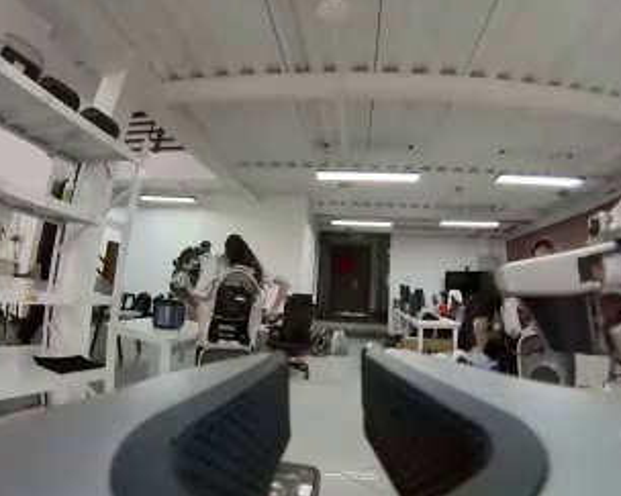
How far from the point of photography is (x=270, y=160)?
14.052 ft

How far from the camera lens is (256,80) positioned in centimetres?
233.8

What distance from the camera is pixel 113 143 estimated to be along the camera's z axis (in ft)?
4.788

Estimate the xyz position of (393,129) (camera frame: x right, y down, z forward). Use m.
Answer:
(0.931, -1.314, 3.193)

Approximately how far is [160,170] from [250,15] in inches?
138.43

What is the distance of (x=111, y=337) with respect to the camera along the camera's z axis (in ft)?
5.244

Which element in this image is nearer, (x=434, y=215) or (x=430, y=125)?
(x=430, y=125)

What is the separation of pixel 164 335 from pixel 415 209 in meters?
5.091

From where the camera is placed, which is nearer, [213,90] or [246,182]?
[213,90]

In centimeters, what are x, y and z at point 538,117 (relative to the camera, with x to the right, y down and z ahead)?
(238.4, -130.0, 256.3)

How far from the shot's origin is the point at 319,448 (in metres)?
2.274

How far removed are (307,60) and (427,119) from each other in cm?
147.4

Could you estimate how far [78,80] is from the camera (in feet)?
11.317

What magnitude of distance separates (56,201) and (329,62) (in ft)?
6.910

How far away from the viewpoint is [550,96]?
6.595 ft

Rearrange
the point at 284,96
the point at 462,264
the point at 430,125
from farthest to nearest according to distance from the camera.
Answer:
the point at 462,264, the point at 430,125, the point at 284,96

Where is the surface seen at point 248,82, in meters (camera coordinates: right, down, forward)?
(-0.540, -1.396, 2.346)

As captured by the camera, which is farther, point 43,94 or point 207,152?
point 207,152

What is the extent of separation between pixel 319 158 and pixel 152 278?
12.648 ft

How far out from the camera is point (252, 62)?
2219mm

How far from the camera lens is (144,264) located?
550.1 centimetres

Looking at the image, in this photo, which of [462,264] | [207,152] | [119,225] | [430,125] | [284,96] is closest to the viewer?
[119,225]

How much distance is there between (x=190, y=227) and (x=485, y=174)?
5.135 meters
